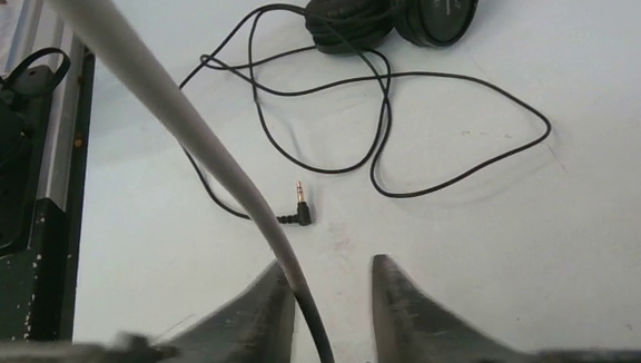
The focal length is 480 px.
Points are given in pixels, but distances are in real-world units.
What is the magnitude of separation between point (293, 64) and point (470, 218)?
19.6cm

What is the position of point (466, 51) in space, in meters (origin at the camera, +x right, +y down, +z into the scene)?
(0.111, -0.098, 0.366)

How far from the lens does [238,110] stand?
0.371m

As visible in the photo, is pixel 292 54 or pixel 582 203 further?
pixel 292 54

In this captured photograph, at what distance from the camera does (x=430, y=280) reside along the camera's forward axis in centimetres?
25.8

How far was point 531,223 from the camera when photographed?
0.267m

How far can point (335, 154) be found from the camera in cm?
32.6

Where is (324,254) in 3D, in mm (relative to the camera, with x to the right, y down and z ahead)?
(2, 43, 280)

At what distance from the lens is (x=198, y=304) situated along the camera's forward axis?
27.5cm

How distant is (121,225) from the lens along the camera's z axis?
322 mm

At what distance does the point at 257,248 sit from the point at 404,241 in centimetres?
8.8

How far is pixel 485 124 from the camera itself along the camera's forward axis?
31.8 cm

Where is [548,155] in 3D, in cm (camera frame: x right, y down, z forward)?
(14.1, -1.6, 29.4)

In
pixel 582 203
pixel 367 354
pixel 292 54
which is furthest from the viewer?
pixel 292 54

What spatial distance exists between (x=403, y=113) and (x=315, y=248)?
12.0cm

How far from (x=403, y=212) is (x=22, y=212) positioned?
0.851ft

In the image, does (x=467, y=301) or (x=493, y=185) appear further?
(x=493, y=185)

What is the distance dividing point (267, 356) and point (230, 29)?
1.309 ft

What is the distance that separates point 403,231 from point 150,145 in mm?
204

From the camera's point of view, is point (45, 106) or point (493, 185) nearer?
point (493, 185)

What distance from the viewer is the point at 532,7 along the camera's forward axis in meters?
0.384

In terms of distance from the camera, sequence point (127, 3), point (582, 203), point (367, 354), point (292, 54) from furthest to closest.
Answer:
point (127, 3)
point (292, 54)
point (582, 203)
point (367, 354)

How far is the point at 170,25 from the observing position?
46.2cm
